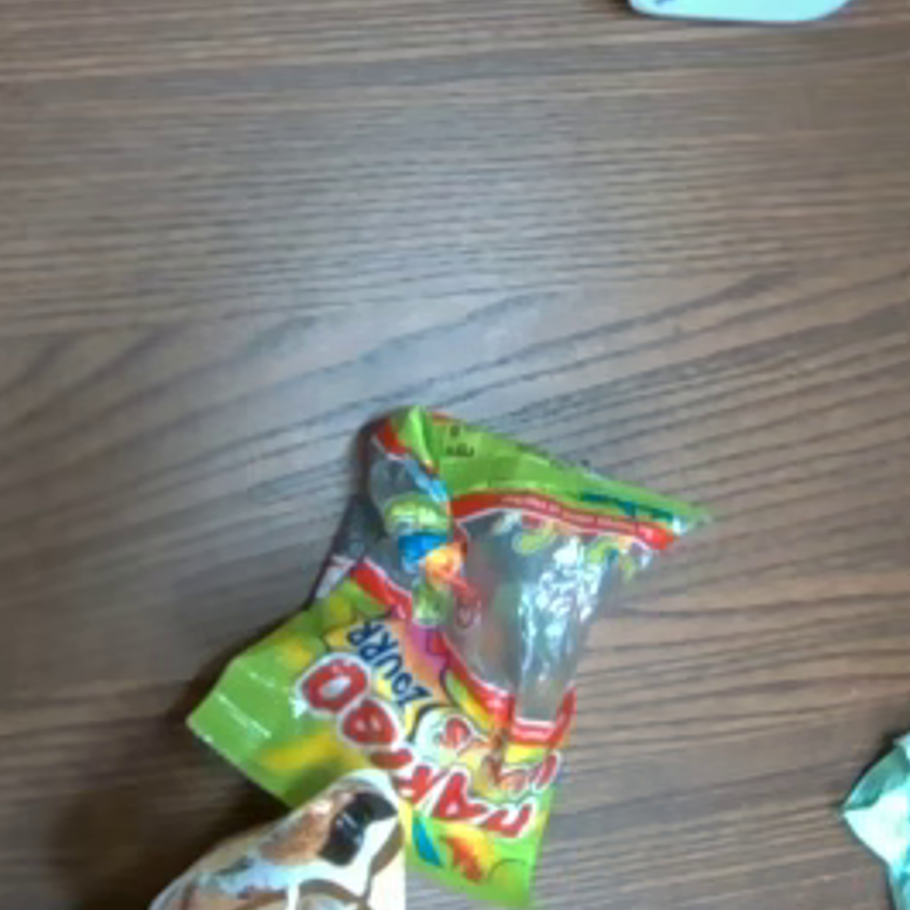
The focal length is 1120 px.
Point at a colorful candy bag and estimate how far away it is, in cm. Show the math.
Position in the image: (410, 678)
Edges: (379, 768), (524, 449)
Size in the image = √((524 − 379)² + (768 − 449)²) = 350 px
Physical size ≈ 11.7 cm
Depth = focal length × physical size ÷ size in the image = 1120 × 11.7 ÷ 350 = 37.4 cm
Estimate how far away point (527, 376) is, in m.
0.421
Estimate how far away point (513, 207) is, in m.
0.422
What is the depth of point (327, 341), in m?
0.407
